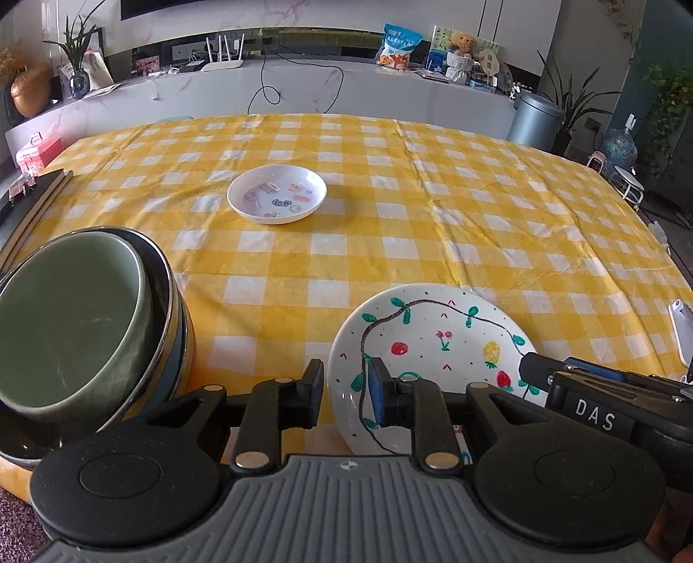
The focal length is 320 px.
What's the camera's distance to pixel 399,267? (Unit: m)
about 0.262 meters
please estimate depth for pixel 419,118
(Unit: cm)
about 138.7 centimeters
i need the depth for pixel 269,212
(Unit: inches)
about 11.3 inches
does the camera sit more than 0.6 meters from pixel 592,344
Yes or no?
no
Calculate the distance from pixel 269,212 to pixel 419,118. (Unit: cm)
about 140.2 centimeters
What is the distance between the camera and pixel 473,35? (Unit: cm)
about 121.8 centimeters
